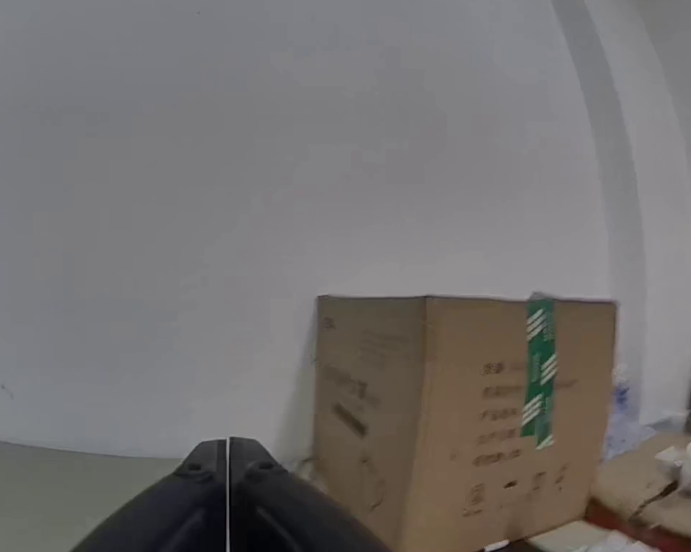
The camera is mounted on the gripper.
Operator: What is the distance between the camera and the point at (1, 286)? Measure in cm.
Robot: Approx. 88.2 centimetres.
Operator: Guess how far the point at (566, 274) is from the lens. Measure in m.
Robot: Approx. 1.644 metres.
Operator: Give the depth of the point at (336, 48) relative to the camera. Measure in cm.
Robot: Approx. 131.0 centimetres.
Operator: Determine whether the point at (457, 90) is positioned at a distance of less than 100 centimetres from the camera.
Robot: No.
